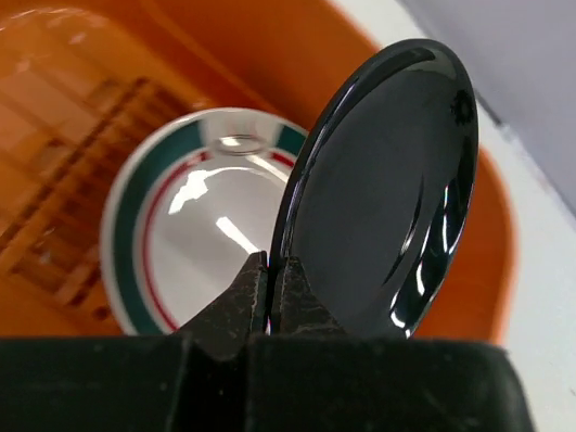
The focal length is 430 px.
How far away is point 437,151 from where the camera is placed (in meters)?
0.217

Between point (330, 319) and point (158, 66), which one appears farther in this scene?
point (158, 66)

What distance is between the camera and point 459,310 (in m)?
0.286

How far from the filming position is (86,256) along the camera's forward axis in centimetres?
29.1

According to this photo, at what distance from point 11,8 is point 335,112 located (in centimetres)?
27.1

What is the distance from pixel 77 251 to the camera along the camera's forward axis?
0.290 meters

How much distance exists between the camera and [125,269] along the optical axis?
0.832ft

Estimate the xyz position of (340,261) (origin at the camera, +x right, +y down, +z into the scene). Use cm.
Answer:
(2.3, 2.0, 18.7)

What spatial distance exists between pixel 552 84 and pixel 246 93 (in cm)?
44.6

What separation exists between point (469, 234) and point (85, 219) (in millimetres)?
272

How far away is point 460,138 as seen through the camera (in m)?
0.222

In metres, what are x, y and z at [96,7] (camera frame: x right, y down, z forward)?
(-0.142, -0.155, 0.316)

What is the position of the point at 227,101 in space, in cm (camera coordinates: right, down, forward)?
(-4.9, -9.3, 34.8)

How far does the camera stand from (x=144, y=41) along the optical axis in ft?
1.097

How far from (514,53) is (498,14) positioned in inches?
2.24

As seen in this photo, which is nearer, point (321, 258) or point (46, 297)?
point (321, 258)

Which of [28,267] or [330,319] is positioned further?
[28,267]

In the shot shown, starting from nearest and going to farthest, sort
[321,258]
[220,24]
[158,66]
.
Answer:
[321,258] < [220,24] < [158,66]

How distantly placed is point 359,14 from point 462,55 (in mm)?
182

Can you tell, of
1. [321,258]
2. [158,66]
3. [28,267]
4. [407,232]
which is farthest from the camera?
[158,66]

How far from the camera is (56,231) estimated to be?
28.6 centimetres

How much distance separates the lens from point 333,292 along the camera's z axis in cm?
18.8

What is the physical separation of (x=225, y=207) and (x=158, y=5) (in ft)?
0.503
